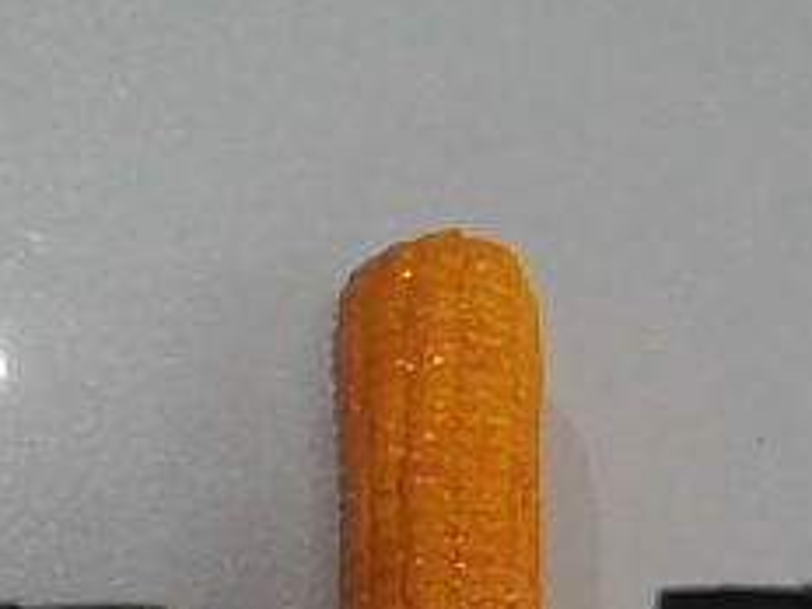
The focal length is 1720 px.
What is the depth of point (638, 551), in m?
0.37
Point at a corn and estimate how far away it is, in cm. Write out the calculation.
Location: (439, 358)
Opposite edges: (343, 583), (539, 578)
Span in the image = √((539 - 343)² + (583 - 578)²) = 196 px
Physical span ≈ 3.7 cm
Depth = focal length × physical span / span in the image = 1720 × 3.7 / 196 = 32.5 cm
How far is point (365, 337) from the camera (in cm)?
34.9
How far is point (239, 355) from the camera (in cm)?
39.3
